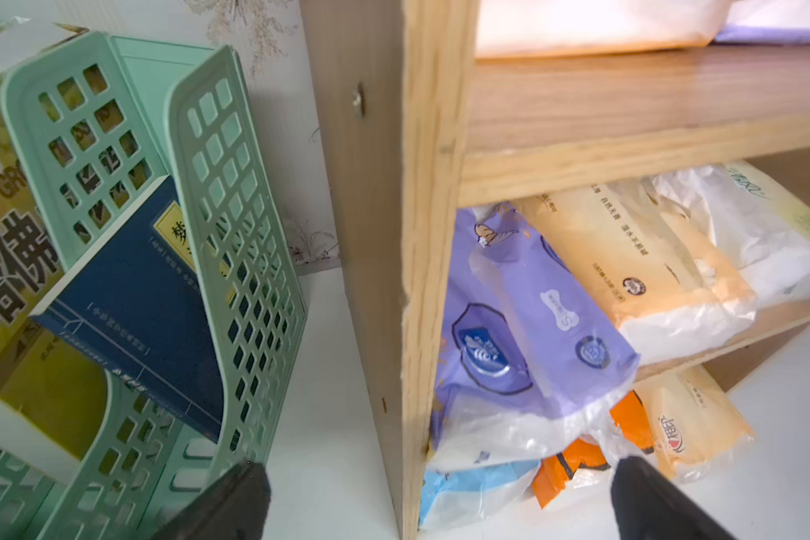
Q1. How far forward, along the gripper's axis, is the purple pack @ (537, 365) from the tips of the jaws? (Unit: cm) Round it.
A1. That'd be 6 centimeters.

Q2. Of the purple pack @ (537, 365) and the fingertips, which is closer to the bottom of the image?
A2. The fingertips are nearer the bottom of the image than the purple pack @ (537, 365).

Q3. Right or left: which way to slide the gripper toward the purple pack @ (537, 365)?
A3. Right!

